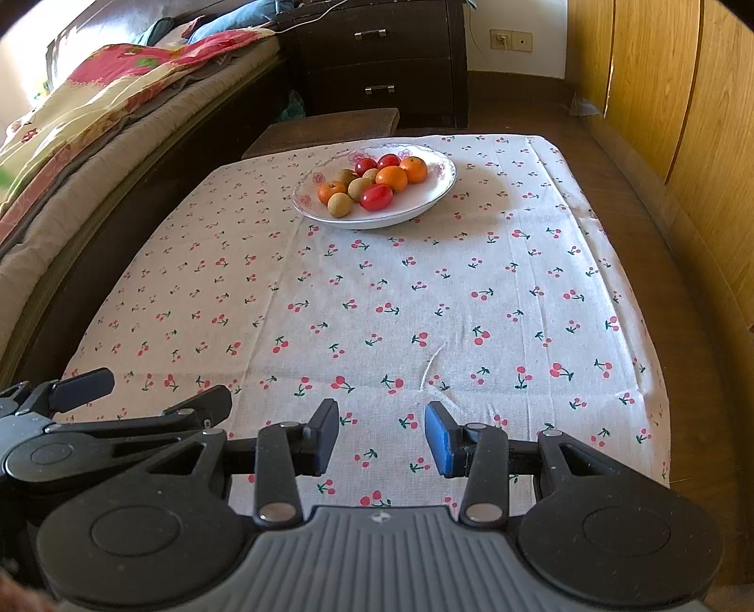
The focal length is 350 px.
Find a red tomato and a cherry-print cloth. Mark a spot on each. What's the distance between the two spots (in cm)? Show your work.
Red tomato: pixel (378, 196), depth ≈ 35.5 cm
Cherry-print cloth: pixel (495, 304), depth ≈ 27.8 cm
Difference across the image ≈ 15.5 cm
Depth difference = 35.5 - 27.8 = 7.7 cm
Total distance = √(difference across the image² + depth difference²) = √(15.5² + 7.7²) = 17.3 cm
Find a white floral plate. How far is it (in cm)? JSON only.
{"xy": [305, 200], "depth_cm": 37.9}
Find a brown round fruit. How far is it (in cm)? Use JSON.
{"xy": [339, 205], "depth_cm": 35.8}
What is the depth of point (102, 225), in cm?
38.2
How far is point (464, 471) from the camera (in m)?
0.09
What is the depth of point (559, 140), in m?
0.95
